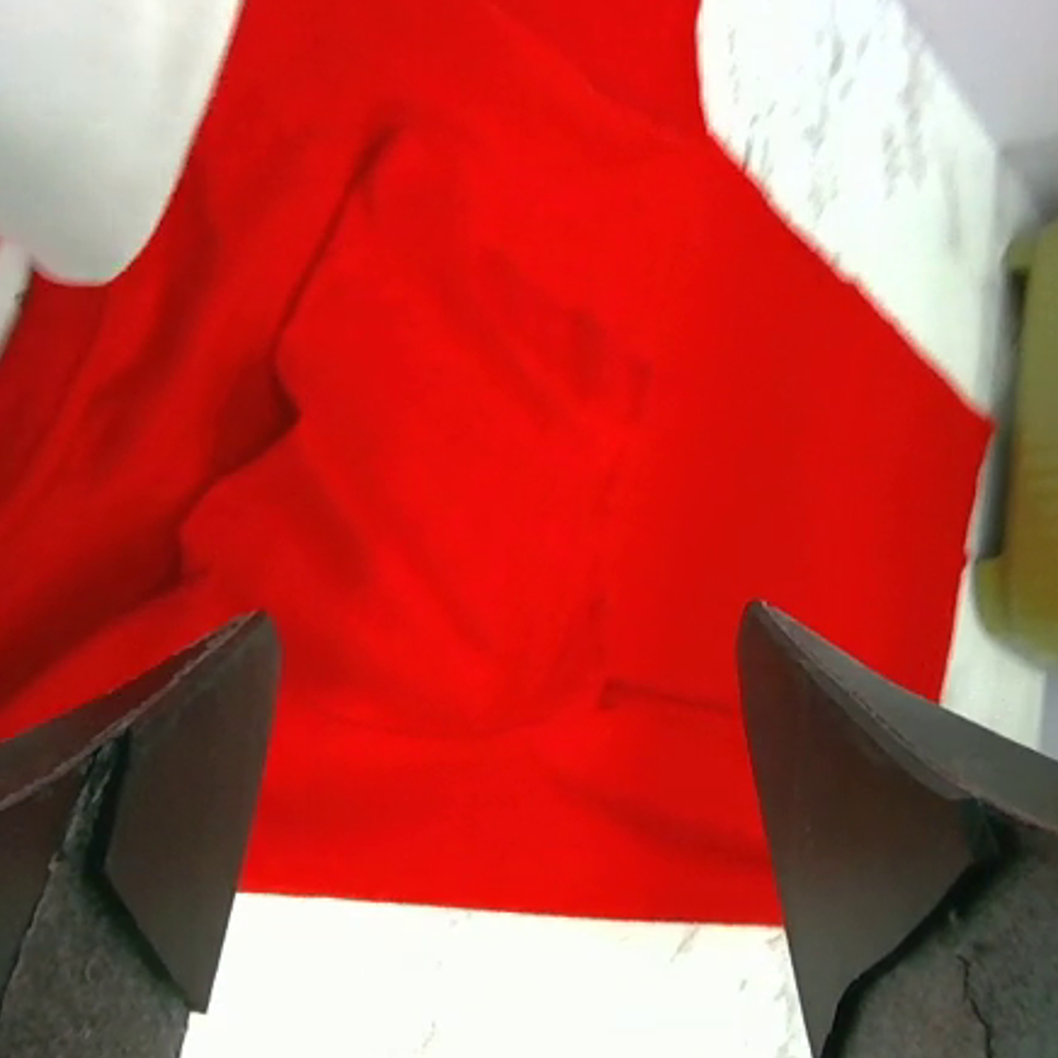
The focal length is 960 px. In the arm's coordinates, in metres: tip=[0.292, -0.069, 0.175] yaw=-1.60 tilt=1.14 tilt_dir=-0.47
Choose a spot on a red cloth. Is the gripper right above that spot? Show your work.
Red cloth: pixel (469, 377)
Going straight down, the gripper lands at: (122, 610)
Gap right in the picture: about 0.124 m
Gap up in the picture: about 0.085 m
Picture right, in the arm's axes = (cos(yaw), sin(yaw)) = (cos(-1.60), sin(-1.60)) = (-0.029, -1.000)
Picture up, in the arm's axes = (-sin(yaw), cos(yaw)) = (1.000, -0.029)
Move = gap right * picture right + gap up * picture up = 0.124 * (-0.029, -1.000) + 0.085 * (1.000, -0.029) = (0.081, -0.126) m
Target = tip + move = (0.292, -0.069) + (0.081, -0.126) = (0.373, -0.195) m
Distance to move = sqrt(0.081^2 + (-0.126)^2) = 0.150 m
Lined up (within 0.02 m)? 0.150 >= 0.02, so no
